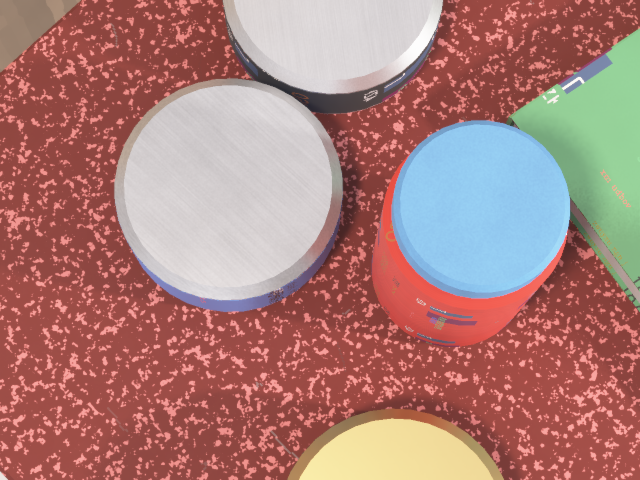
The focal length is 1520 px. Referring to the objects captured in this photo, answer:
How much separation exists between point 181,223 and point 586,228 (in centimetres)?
15.8

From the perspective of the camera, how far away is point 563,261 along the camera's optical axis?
0.591 m

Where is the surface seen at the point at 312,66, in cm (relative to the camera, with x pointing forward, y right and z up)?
(57.0, -0.3, 6.5)

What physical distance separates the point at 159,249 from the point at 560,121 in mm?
162

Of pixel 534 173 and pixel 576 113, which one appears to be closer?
pixel 534 173

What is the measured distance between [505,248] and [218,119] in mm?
139

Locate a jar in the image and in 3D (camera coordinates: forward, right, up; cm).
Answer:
[468,232], at (47.7, 4.7, 0.2)

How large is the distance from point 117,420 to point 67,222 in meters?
0.080

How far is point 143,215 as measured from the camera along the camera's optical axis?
55.7cm

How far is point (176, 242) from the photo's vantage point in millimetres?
555

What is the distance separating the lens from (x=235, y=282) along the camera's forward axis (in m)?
0.552

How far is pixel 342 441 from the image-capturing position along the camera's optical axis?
1.773ft

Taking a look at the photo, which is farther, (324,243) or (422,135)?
(422,135)

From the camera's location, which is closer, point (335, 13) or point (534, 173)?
point (534, 173)

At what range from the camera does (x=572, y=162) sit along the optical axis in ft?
1.901

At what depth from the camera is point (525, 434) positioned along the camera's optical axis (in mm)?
577

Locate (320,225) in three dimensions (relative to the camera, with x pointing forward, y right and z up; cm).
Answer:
(55.7, 0.0, 0.5)

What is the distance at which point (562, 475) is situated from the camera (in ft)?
1.882
